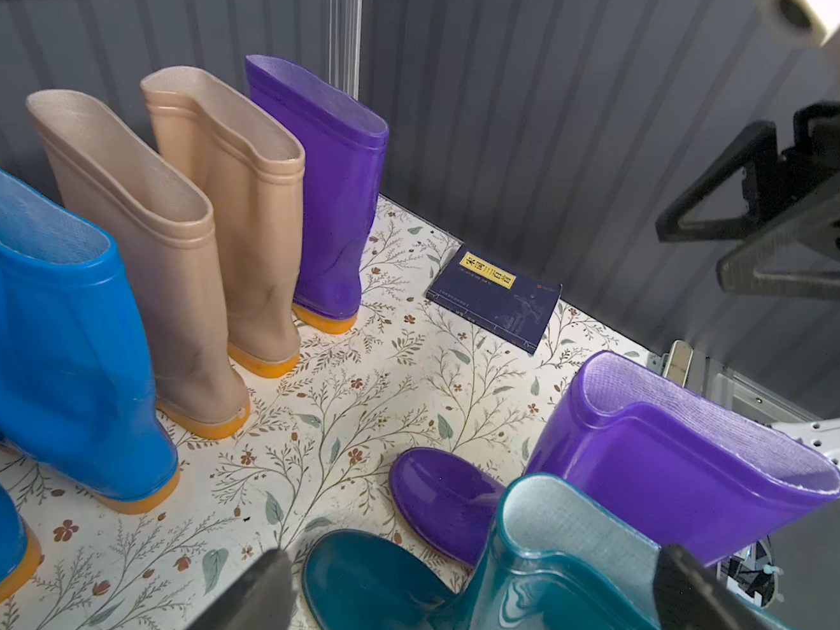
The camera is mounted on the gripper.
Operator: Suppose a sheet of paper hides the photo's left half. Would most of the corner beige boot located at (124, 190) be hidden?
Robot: yes
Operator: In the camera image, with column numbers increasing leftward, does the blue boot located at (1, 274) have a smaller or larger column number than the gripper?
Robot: larger
